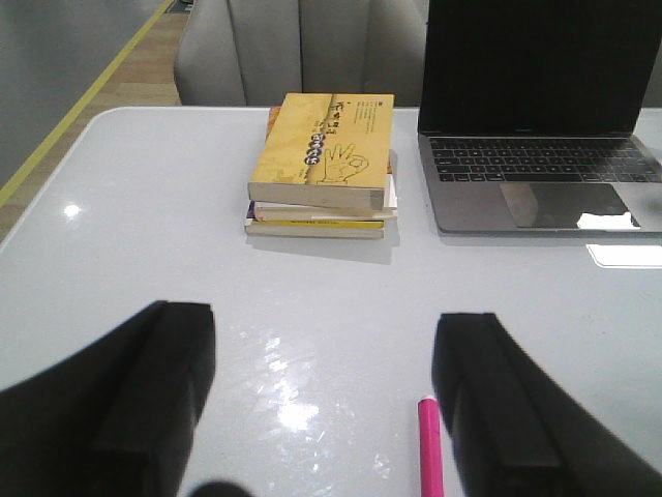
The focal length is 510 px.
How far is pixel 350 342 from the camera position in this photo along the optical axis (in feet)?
1.495

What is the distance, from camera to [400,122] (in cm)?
75.9

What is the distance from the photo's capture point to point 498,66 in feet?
2.200

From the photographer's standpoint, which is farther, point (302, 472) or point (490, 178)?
point (490, 178)

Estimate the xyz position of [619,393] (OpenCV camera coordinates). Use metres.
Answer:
(0.234, 0.137, 0.417)

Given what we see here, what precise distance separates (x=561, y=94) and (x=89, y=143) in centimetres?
64.9

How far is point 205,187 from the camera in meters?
0.632

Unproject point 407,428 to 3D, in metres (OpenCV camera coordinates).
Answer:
(0.058, 0.157, 0.394)

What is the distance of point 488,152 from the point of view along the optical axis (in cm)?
67.9

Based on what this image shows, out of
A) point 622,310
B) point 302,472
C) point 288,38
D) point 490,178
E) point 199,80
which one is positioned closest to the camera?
point 302,472

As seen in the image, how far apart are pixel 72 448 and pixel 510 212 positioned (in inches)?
22.34

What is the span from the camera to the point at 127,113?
774 mm

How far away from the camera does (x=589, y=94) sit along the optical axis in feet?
2.259

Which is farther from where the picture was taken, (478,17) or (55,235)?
(478,17)

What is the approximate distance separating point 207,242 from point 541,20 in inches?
19.38

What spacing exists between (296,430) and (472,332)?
0.326 metres

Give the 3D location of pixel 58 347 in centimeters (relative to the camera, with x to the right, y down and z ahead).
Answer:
(-24.1, 10.8, 45.2)

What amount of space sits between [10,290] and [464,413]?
536mm

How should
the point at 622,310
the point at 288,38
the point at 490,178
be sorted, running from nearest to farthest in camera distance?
1. the point at 622,310
2. the point at 490,178
3. the point at 288,38

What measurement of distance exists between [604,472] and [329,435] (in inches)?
13.79

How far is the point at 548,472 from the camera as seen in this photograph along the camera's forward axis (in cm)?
6.9

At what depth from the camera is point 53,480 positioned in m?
0.063

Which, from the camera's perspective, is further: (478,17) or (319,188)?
(478,17)
